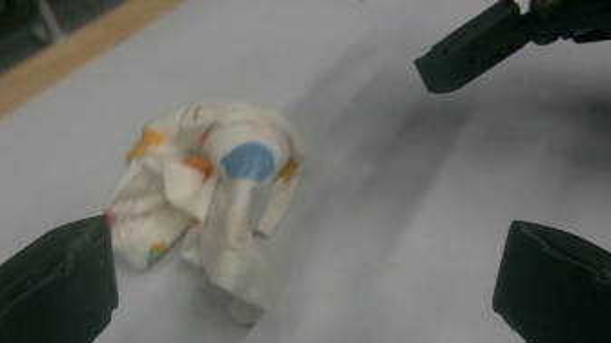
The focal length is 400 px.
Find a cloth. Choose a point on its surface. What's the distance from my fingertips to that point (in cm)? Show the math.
Where the fingertips would meet: at (304, 241), depth ≈ 11.2 cm
Cloth: at (216, 155), depth ≈ 20.3 cm
Ahead = object depth - fingertip depth = 20.3 - 11.2 = 9.1 cm
Right of the fingertips ≈ -3.7 cm
Down from the fingertips ≈ -3.9 cm
Total distance = √(ahead² + right² + down²) = √(9.1² + (-3.7)² + (-3.9)²) = 10.6 cm
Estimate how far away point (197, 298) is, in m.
0.211
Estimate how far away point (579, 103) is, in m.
0.298
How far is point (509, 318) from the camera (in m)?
0.081
